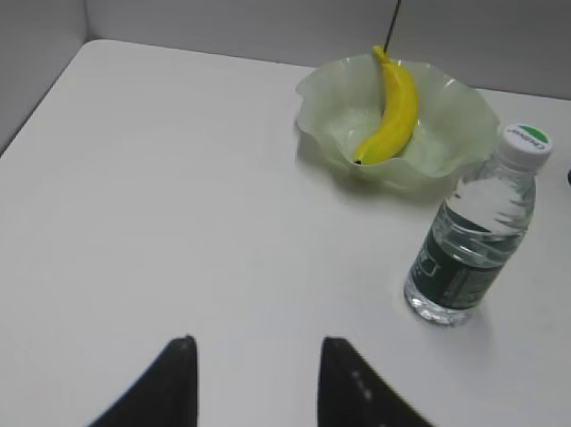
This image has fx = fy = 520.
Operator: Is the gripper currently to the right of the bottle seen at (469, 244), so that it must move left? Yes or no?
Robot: no
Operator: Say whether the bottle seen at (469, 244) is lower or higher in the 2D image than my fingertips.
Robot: The bottle seen at (469, 244) is higher in the 2D image.
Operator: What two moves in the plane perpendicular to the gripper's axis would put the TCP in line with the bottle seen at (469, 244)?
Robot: To center the bottle seen at (469, 244) on the tool axis, the gripper moves 15.2 cm to the right and 6.5 cm down.
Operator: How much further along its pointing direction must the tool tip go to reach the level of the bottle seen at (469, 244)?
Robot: Depth-wise, along the approach, the bottle seen at (469, 244) lies in front of the fingers by 23.9 cm.
